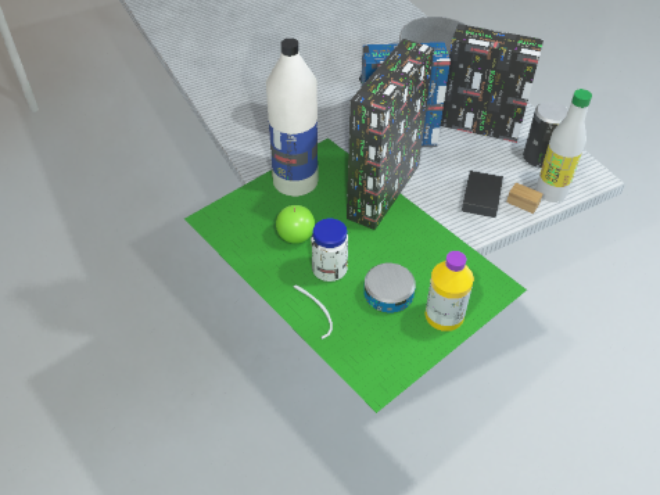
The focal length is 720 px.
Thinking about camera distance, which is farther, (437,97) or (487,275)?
(437,97)

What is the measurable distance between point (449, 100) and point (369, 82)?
353 mm

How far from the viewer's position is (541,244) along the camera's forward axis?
2.153 metres

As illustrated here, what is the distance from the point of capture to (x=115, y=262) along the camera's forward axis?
210.0 centimetres

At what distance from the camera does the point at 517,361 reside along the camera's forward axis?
1888 millimetres

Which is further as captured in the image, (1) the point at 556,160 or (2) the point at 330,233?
(1) the point at 556,160

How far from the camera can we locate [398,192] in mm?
1362

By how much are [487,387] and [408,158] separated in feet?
2.520

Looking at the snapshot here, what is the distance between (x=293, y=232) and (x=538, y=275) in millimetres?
1068

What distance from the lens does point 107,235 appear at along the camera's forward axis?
2171 millimetres

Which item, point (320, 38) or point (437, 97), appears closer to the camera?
point (437, 97)

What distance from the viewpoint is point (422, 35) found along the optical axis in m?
1.645

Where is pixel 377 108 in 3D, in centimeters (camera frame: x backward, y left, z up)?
(-110.9, -7.5, 21.6)

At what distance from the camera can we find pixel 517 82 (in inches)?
54.00

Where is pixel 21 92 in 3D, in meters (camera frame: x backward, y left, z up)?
(-2.629, 1.140, 0.574)

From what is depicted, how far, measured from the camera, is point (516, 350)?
6.268ft

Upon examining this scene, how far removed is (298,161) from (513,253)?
40.79 inches

